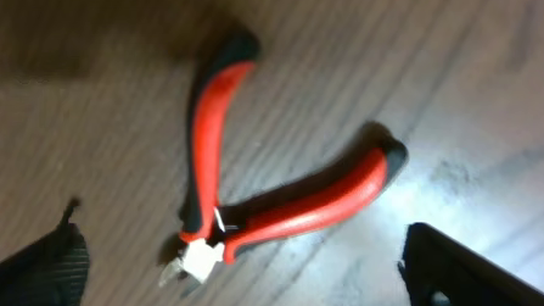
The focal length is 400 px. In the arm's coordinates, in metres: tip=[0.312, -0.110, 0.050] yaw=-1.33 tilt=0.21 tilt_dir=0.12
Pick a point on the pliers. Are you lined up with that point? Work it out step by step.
Pliers: pixel (334, 204)
Spot straight below the gripper: (238, 165)
Error right in the picture ≈ 0.036 m
Error up in the picture ≈ -0.012 m
Picture right, in the arm's axes = (cos(yaw), sin(yaw)) = (cos(-1.33), sin(-1.33)) = (0.238, -0.971)
Picture up, in the arm's axes = (-sin(yaw), cos(yaw)) = (0.971, 0.238)
Move = error right · picture right + error up · picture up = 0.036 · (0.238, -0.971) + (-0.012) · (0.971, 0.238) = (-0.003, -0.038) m
Goal = tip + move = (0.312, -0.110) + (-0.003, -0.038) = (0.309, -0.148) m
Distance to move = √((-0.003)² + (-0.038)²) = 0.038 m
Lined up (within 0.02 m)? 0.038 ≥ 0.02, so no
